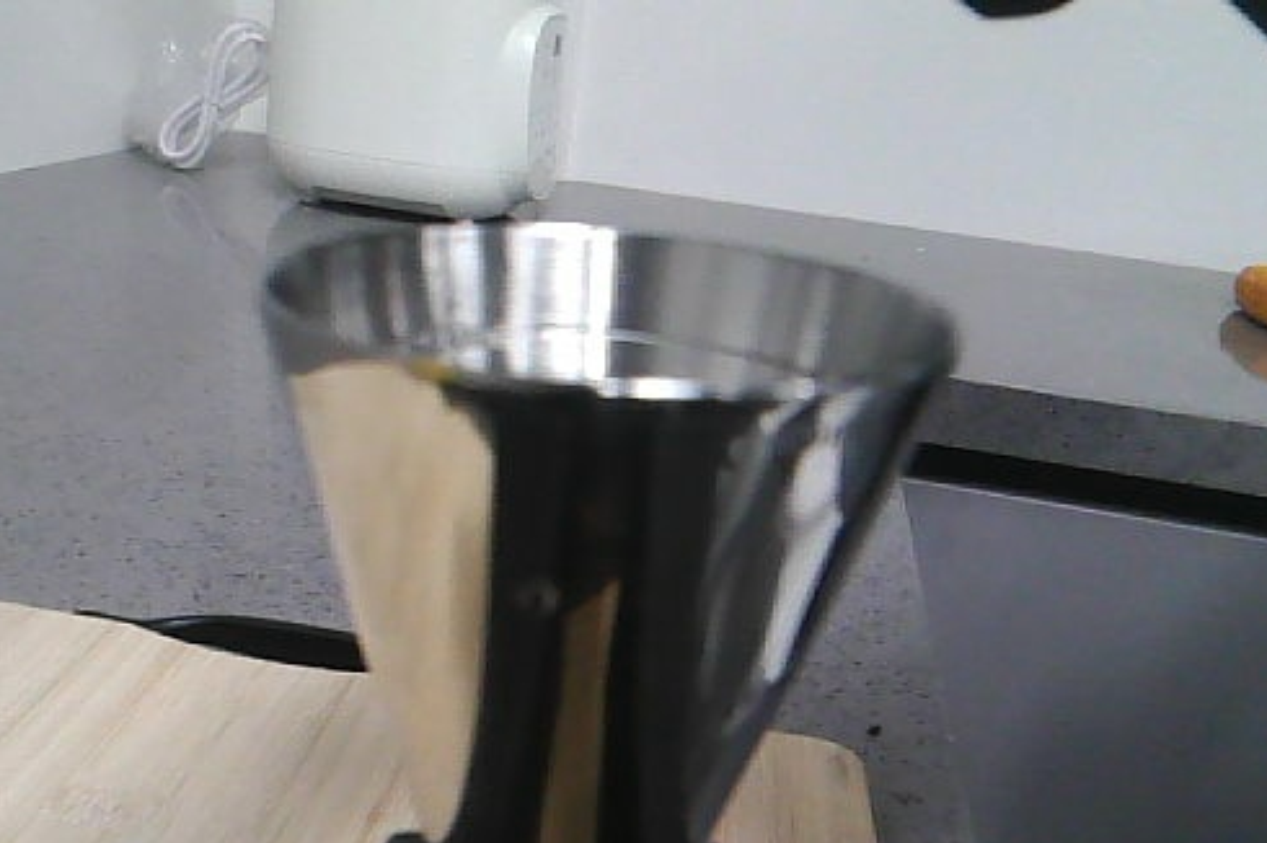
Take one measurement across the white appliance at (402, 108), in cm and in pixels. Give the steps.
Real size ≈ 21.2 cm
Opposite edges: (270, 108), (557, 108)
Apparent size = 557 - 270 = 287 px
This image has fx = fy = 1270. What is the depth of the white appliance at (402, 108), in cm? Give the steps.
Distance from the camera = focal length × real size / apparent size = 1270 × 21.2 / 287 = 93.8 cm
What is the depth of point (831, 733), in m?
0.339
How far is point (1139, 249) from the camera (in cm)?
118.7
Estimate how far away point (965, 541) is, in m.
0.730
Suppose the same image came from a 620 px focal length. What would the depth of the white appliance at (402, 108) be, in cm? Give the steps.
Distance from the camera = focal length × real size / apparent size = 620 × 21.2 / 287 = 45.8 cm
